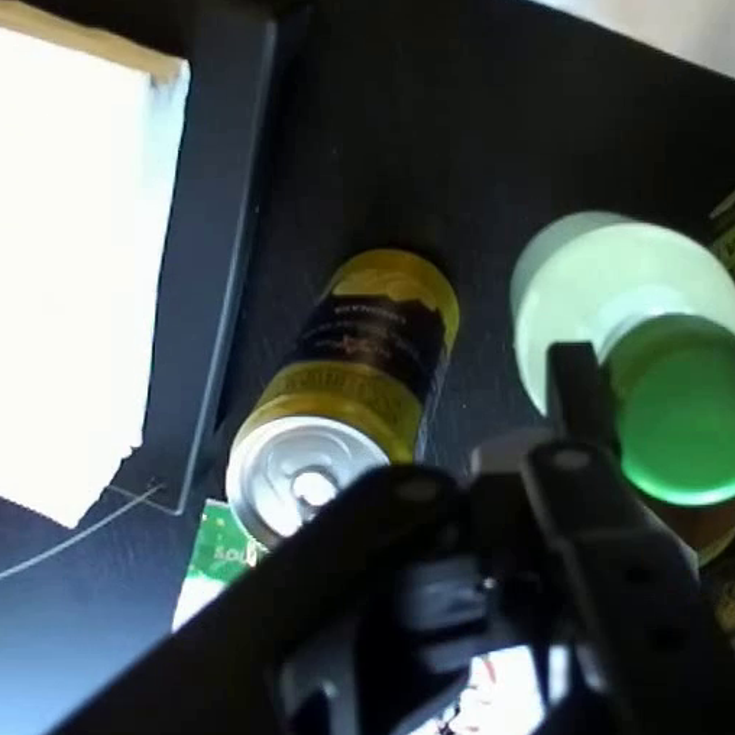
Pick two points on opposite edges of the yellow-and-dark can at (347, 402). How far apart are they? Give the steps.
Actual size ≈ 5.0 cm
Endpoints: (286, 365), (417, 445)
Apparent size = √((417 - 286)² + (445 - 365)²) = 153 px
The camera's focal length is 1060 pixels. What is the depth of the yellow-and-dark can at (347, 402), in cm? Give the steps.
Distance from the camera = focal length × actual size / apparent size = 1060 × 5.0 / 153 = 34.6 cm
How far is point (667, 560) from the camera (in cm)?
9.8
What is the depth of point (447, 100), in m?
0.420
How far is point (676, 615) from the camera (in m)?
0.091
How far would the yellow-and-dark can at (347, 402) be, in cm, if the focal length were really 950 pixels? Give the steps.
Distance from the camera = focal length × actual size / apparent size = 950 × 5.0 / 153 = 31.0 cm
